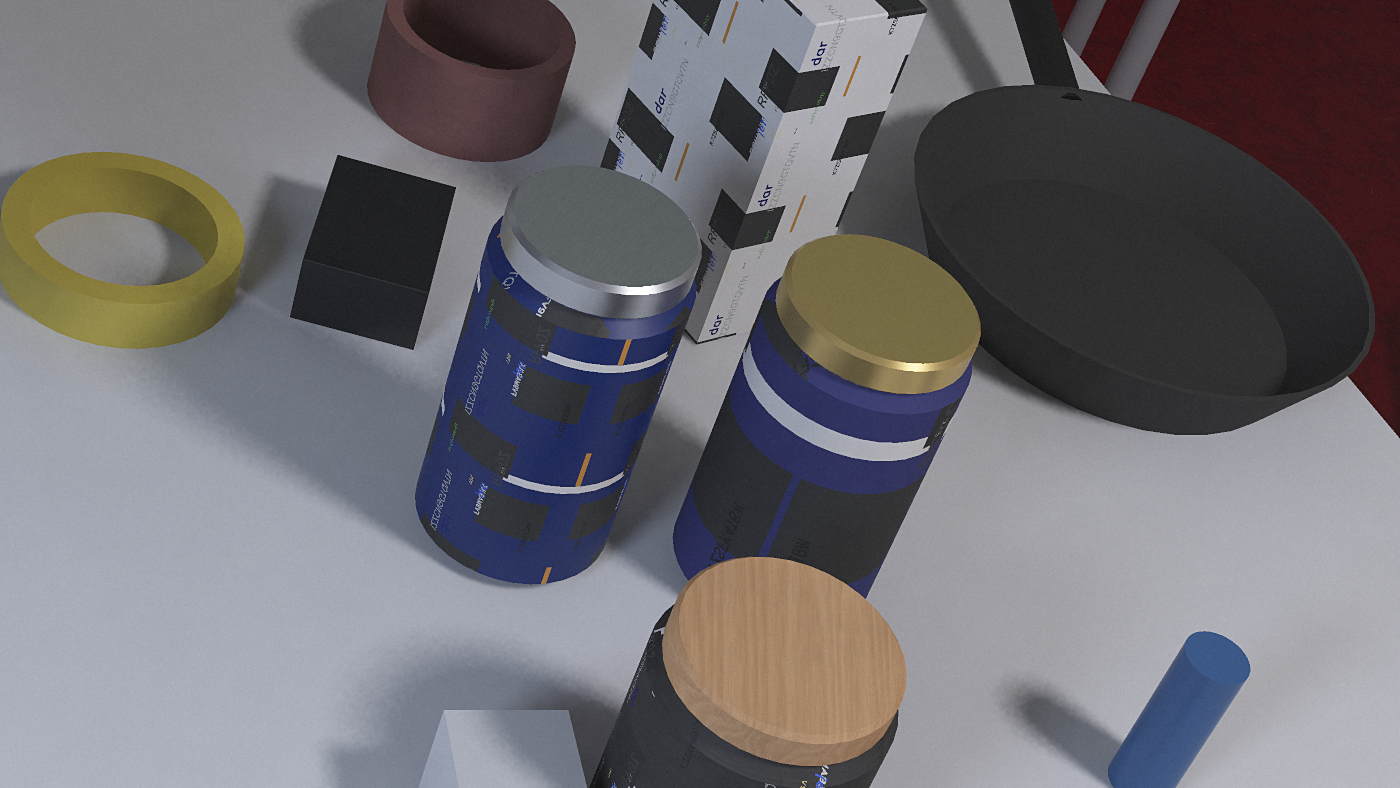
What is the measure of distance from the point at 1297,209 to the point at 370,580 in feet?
1.85

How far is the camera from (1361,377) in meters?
2.39

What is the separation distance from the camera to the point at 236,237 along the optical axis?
97.5cm

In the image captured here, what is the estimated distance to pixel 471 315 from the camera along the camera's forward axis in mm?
851

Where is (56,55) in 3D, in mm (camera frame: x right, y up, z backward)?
(-295, 155, -1073)

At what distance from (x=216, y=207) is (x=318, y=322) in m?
0.07

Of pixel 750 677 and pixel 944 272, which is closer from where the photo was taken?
pixel 750 677

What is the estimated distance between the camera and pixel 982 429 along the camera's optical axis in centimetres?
106.3

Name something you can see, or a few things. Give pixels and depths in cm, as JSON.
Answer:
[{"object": "pan", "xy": [1134, 253], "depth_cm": 120.1}, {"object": "cylinder", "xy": [1181, 713], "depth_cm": 88.1}]

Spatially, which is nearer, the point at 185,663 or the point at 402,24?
the point at 185,663

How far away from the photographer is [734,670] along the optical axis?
74.7 centimetres

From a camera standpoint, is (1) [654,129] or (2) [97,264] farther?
(1) [654,129]

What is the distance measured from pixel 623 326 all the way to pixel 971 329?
133 millimetres

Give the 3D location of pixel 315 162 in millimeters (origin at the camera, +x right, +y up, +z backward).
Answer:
(-176, 106, -1069)

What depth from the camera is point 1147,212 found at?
1.23 metres

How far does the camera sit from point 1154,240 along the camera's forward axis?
1216 millimetres

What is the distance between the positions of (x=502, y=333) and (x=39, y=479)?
0.19 metres

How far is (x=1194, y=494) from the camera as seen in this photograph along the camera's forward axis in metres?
1.07
